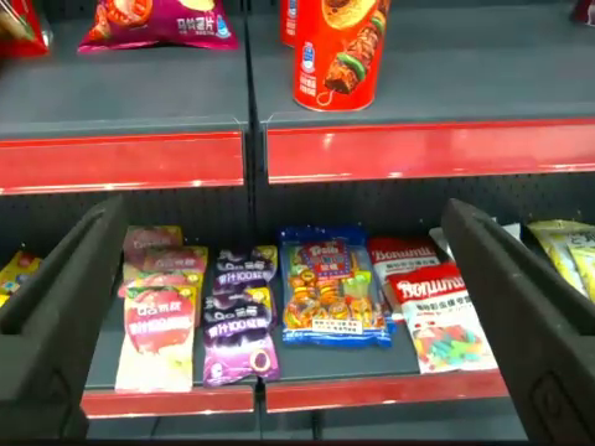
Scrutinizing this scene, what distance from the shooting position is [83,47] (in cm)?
41.7

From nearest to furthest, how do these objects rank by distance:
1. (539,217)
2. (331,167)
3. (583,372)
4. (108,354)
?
(583,372)
(331,167)
(108,354)
(539,217)

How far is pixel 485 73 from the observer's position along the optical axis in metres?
0.38

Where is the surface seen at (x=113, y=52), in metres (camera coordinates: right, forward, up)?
(-0.196, 0.418, 0.182)

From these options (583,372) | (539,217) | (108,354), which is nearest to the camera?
(583,372)

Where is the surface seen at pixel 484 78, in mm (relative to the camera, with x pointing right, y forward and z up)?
(160, 370, 125)

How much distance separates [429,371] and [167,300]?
407 mm

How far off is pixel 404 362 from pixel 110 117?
52.2cm

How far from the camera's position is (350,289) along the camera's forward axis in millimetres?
663

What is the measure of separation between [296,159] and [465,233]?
195 mm

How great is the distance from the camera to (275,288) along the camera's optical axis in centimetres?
68.9

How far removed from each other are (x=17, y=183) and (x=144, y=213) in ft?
1.44

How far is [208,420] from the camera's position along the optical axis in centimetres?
63.4

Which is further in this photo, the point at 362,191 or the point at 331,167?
the point at 362,191

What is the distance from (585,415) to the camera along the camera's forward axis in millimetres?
75

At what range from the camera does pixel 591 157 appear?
1.083 ft

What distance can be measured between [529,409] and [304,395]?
21.35 inches

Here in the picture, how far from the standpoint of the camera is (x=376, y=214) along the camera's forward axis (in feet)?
2.63

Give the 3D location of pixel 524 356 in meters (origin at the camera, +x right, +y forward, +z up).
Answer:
(0.048, 0.092, -0.029)

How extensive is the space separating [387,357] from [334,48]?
1.554 feet

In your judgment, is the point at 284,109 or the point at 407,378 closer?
the point at 284,109

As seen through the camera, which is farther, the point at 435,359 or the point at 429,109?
the point at 435,359

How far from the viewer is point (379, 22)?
0.28 meters
